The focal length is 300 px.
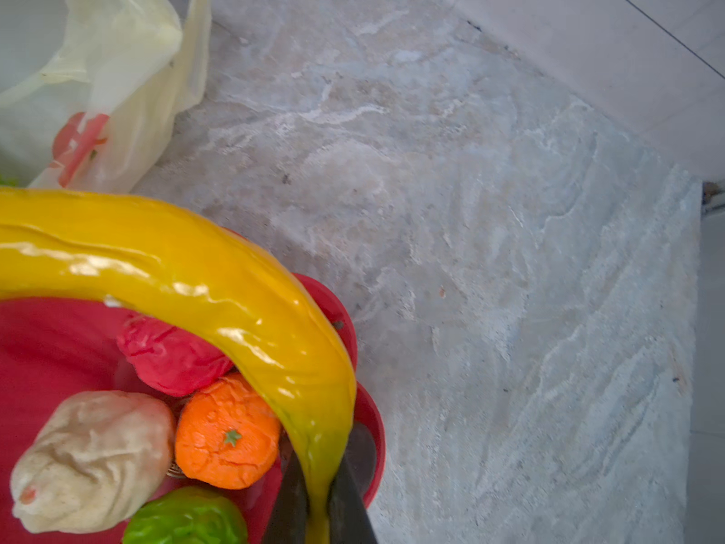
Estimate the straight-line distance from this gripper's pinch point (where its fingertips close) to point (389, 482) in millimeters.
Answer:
196

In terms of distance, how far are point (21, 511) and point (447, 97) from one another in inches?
17.45

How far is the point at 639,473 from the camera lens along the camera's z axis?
0.36 meters

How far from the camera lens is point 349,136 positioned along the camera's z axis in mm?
304

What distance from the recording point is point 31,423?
0.15m

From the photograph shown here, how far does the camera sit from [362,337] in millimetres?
268

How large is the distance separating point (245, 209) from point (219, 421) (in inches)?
6.18

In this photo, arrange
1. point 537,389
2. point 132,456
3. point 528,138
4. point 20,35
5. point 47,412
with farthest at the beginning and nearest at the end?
point 528,138
point 537,389
point 20,35
point 47,412
point 132,456

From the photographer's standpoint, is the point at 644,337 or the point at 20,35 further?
the point at 644,337

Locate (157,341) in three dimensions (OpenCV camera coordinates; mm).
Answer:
(-111, 35, 149)

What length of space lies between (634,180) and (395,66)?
1.123 feet

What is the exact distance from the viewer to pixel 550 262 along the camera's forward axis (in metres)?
0.37

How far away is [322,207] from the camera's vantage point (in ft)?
0.91

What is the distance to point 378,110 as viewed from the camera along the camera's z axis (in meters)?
0.32

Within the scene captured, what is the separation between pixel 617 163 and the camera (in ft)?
1.46

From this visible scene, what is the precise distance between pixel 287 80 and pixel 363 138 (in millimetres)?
88

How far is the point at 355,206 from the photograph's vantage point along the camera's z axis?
29.1 centimetres

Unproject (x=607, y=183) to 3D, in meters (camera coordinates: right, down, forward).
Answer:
(0.298, -0.100, 0.431)

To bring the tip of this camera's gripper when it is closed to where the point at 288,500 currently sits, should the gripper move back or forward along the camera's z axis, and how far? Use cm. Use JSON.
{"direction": "back", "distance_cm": 2.4}

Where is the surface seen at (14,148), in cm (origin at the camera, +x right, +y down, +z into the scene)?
(-25.7, -8.6, 19.5)

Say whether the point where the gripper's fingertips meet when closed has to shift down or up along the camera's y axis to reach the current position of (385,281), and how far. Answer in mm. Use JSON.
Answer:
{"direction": "up", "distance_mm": 46}

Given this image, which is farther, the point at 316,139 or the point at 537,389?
the point at 537,389

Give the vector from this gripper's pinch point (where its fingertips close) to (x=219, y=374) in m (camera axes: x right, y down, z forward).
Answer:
(-0.077, 0.005, 0.086)

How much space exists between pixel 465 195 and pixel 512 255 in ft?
0.26

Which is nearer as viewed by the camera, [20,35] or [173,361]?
[173,361]

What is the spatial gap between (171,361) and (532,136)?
1.422ft

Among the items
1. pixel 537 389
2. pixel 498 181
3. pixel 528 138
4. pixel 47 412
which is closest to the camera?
pixel 47 412
